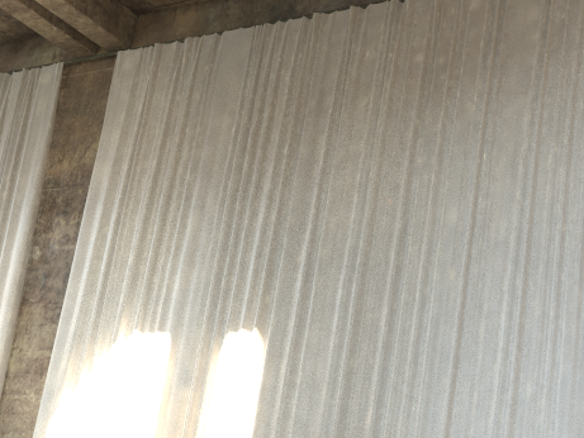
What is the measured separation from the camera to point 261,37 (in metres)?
15.2

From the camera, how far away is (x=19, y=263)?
16323mm

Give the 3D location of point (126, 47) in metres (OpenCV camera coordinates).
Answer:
(-2.37, -2.45, 16.89)

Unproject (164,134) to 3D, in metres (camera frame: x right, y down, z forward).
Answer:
(-1.70, -1.11, 15.54)

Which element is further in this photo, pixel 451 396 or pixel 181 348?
pixel 181 348

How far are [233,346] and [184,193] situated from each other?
7.96ft

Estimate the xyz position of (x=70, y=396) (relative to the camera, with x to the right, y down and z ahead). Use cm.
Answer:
(-290, 235, 1485)

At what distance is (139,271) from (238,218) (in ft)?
5.53

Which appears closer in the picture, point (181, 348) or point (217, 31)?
point (181, 348)

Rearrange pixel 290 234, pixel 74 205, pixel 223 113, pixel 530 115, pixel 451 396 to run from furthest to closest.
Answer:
1. pixel 74 205
2. pixel 223 113
3. pixel 290 234
4. pixel 530 115
5. pixel 451 396

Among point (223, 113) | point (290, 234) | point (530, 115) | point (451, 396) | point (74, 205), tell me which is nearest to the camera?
point (451, 396)

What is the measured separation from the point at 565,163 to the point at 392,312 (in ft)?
8.20

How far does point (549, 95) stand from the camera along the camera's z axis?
1228 cm

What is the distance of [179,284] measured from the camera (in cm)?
1437

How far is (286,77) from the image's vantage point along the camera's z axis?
576 inches

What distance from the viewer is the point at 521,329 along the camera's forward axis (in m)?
11.4

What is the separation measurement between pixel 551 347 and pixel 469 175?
2354mm

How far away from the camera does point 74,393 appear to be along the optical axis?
14.7m

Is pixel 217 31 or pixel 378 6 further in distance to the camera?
pixel 217 31

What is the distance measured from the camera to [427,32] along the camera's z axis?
44.5 feet

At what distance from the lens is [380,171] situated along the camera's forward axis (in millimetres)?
13220

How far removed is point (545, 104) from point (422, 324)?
109 inches

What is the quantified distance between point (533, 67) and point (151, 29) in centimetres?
643
